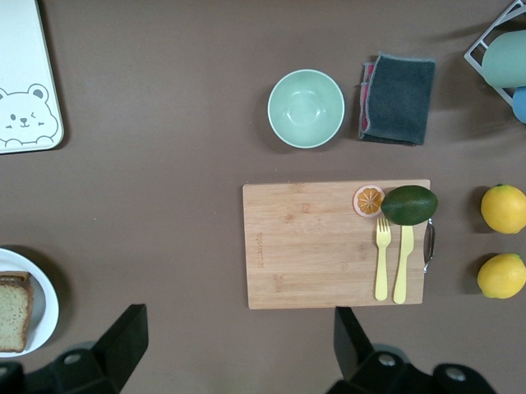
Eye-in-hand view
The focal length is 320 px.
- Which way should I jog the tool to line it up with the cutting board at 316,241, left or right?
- Right
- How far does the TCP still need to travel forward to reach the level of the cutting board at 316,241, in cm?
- 40.8 centimetres
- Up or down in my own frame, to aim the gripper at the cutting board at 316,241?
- Down
